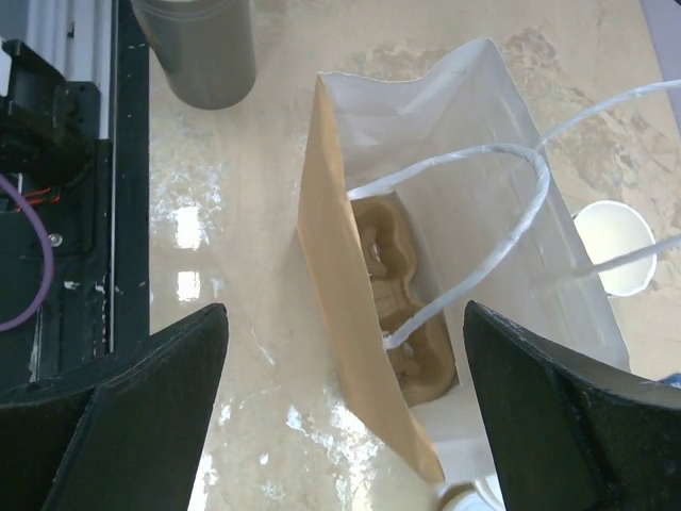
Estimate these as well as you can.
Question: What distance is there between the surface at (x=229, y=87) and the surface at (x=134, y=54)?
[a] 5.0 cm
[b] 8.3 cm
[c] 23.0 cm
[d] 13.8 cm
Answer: d

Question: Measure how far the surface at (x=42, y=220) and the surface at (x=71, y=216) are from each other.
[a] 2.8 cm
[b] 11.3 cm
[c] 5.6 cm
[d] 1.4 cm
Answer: a

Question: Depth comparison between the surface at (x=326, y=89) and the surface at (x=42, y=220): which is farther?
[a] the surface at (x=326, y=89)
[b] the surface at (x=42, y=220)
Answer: b

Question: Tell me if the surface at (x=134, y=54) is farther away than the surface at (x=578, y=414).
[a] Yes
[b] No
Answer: a

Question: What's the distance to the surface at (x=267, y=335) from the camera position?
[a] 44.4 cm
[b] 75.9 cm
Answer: a

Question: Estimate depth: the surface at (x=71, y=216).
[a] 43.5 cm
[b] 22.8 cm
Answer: a

